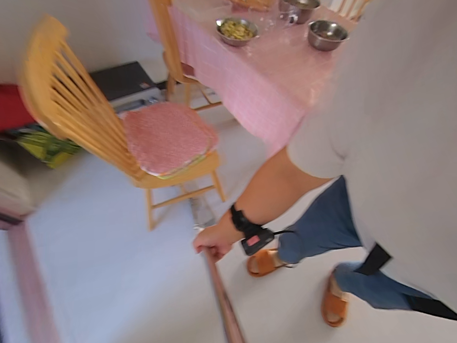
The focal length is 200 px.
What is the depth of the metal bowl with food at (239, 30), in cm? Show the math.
Edges: (216, 29), (257, 29)
Physical span ≈ 17.4 cm
Apparent span = 257 - 216 = 41 px
Depth = focal length * physical span / apparent span = 200 * 17.4 / 41 = 84.9 cm
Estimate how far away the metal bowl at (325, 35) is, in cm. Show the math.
Edges: (307, 35), (348, 35)
Physical span ≈ 18.1 cm
Apparent span = 348 - 307 = 41 px
Depth = focal length * physical span / apparent span = 200 * 18.1 / 41 = 88.3 cm
